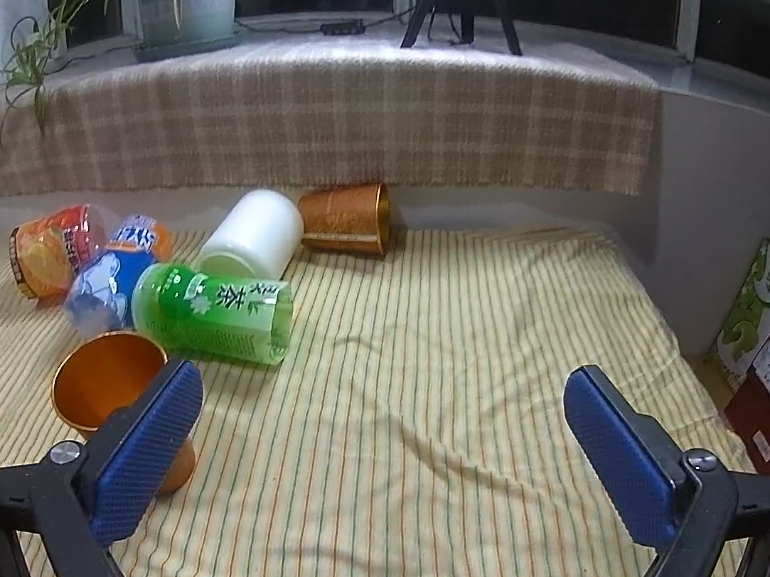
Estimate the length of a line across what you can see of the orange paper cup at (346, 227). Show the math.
Real size ≈ 6.2 cm
Edge pixels: (342, 187), (349, 252)
Size in the image = √((349 − 342)² + (252 − 187)²) = 65 px
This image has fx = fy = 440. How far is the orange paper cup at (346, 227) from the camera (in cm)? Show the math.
Depth = focal length × real size / size in the image = 440 × 6.2 / 65 = 42.0 cm
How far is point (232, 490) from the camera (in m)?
0.217
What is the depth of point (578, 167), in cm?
42.9
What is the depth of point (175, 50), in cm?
44.0
